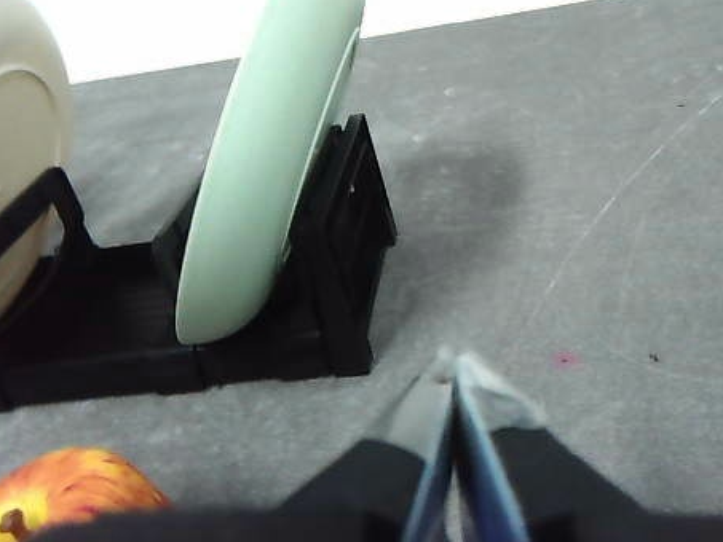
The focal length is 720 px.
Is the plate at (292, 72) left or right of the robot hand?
left
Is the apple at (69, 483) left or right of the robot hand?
left
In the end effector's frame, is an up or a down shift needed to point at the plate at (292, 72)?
up
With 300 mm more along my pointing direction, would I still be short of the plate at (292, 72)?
no
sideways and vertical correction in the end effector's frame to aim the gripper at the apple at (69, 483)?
11.3 cm to the left, then 7.3 cm down
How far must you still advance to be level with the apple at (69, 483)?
5.6 cm
